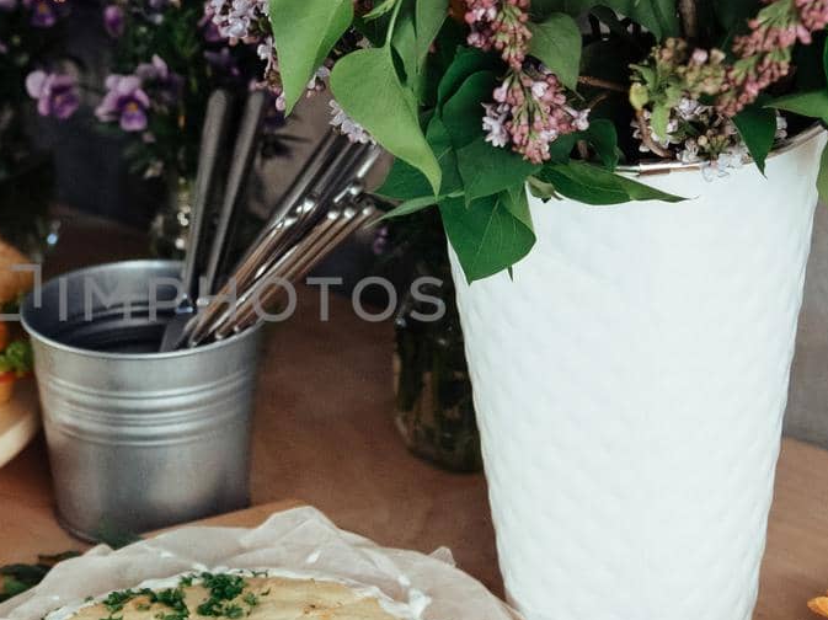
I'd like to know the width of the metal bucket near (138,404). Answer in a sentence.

The physical width of the metal bucket near (138,404) comes out to 0.14 m.

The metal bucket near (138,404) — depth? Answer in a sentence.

The metal bucket near (138,404) has a depth from the camera of 1.69 m.

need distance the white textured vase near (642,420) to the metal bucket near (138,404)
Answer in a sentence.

The estimated distance from the metal bucket near (138,404) to the white textured vase near (642,420) is 0.31 m.

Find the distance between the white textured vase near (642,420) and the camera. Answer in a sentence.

In camera coordinates, the white textured vase near (642,420) has a depth of 1.48 m.

